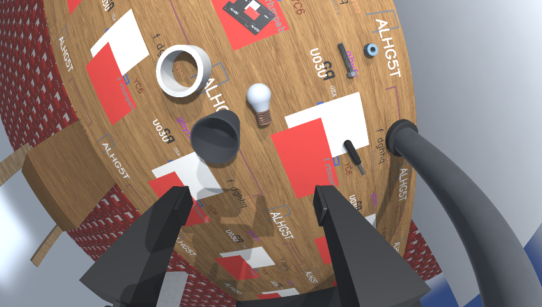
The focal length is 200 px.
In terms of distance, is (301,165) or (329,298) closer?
(301,165)

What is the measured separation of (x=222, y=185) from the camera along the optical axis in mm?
474

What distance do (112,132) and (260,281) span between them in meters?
0.77

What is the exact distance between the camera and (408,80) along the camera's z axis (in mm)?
343

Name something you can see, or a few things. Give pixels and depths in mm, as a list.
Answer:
- cup [216,137]: 399 mm
- card [249,14]: 298 mm
- bolt [347,61]: 325 mm
- gear [372,48]: 311 mm
- screwdriver [353,154]: 411 mm
- bulb [260,102]: 336 mm

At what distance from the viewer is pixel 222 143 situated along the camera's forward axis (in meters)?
0.39

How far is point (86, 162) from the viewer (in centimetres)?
112.0

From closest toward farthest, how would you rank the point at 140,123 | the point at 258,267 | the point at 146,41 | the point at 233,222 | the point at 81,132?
1. the point at 146,41
2. the point at 140,123
3. the point at 233,222
4. the point at 258,267
5. the point at 81,132

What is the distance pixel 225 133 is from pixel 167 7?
29.8cm

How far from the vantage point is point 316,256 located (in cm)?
61.8

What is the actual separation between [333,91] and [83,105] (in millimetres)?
647

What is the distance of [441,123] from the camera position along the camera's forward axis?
0.47 metres

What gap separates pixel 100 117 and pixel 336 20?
1.970 ft

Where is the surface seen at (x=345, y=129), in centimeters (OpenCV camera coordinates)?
(15.9, -5.1, 40.2)

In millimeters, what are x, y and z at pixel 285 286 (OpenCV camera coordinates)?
(63, 582, 738)

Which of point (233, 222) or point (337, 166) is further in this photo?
point (233, 222)

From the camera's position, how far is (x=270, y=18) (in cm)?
30.2

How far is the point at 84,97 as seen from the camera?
1.172 feet
